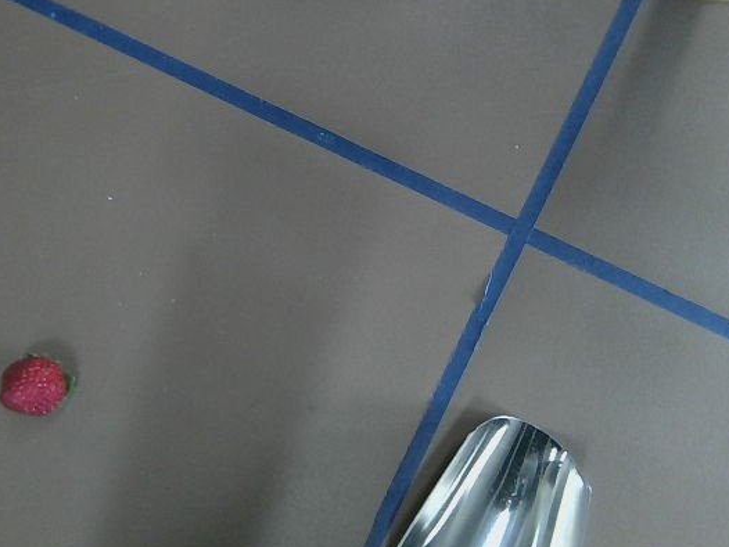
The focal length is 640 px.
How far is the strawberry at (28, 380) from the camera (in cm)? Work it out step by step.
Actual span ~ 3.1 cm
Opposite edges: (11, 365), (56, 406)
Span in the image = sqrt((56 - 11)**2 + (406 - 365)**2) = 61 px
Distance = focal length * actual span / span in the image = 640 * 3.1 / 61 = 32.5 cm
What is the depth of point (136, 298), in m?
0.354
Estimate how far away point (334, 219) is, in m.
0.353
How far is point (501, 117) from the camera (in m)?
0.353
